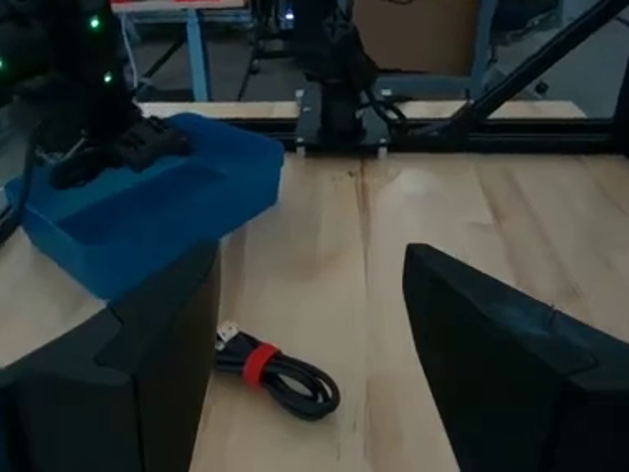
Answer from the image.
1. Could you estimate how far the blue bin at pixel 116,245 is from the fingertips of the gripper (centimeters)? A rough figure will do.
39
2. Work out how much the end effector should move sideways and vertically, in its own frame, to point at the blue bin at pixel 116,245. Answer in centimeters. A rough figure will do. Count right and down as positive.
(-15, 16)
